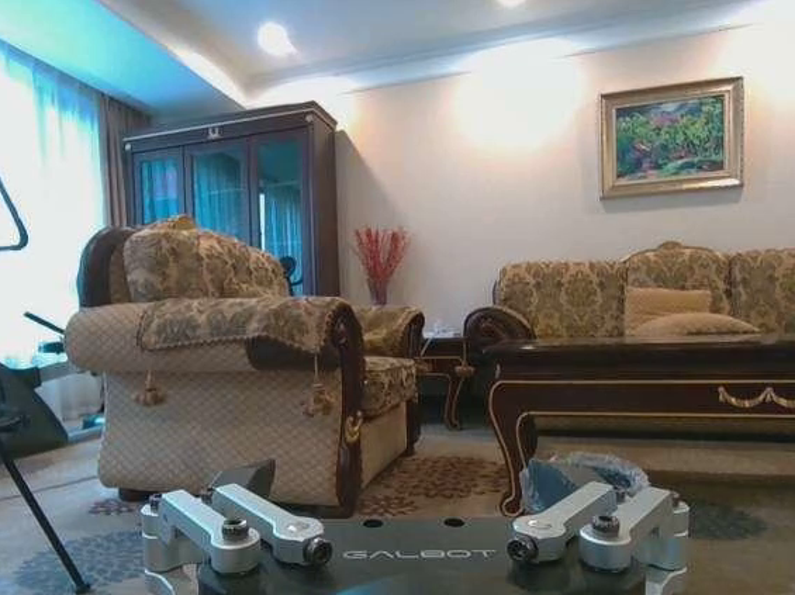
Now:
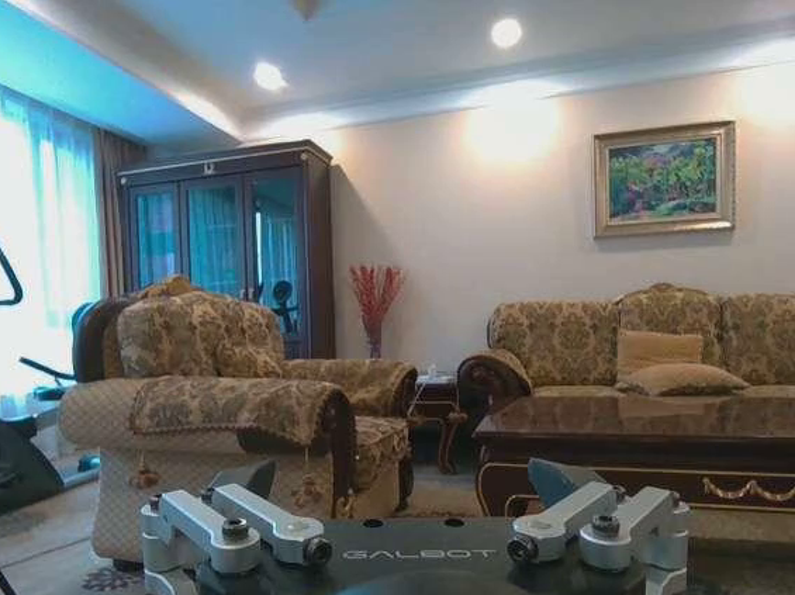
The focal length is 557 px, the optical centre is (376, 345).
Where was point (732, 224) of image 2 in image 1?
[740, 181]
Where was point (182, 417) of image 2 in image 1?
[189, 331]
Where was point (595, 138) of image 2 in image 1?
[602, 97]
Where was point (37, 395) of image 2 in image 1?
[41, 348]
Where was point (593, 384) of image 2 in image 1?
[600, 337]
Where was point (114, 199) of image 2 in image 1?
[119, 165]
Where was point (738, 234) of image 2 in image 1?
[746, 191]
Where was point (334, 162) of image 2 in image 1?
[338, 127]
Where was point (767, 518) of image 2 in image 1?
[777, 456]
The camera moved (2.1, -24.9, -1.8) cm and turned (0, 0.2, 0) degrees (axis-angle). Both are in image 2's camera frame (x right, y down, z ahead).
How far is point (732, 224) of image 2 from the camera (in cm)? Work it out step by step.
In image 1: (740, 181)
Lens distortion: small
Corrected for the turn = (740, 181) rotated by (0, -0.2, 0) degrees = (737, 181)
Shift in y = 181 - 224 = -43 px
Pixels from centre = 181 - 345 = -164 px
Depth = (focal length * move down - pixels from centre * move ahead) / shift = (557 * (-24.9) - (-164) * (-1.8)) / (-43) = (-13869.3 - 295.2) / (-43) = -14164.5 / (-43) = 329.4 cm
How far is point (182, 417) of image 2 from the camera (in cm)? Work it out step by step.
In image 1: (189, 331)
Lens distortion: small
Corrected for the turn = (189, 331) rotated by (0, -0.2, 0) degrees = (187, 331)
Shift in y = 331 - 417 = -86 px
Pixels from centre = 331 - 345 = -14 px
Depth = (focal length * move down - pixels from centre * move ahead) / shift = (557 * (-24.9) - (-14) * (-1.8)) / (-86) = (-13869.3 - 25.2) / (-86) = -13894.5 / (-86) = 161.6 cm
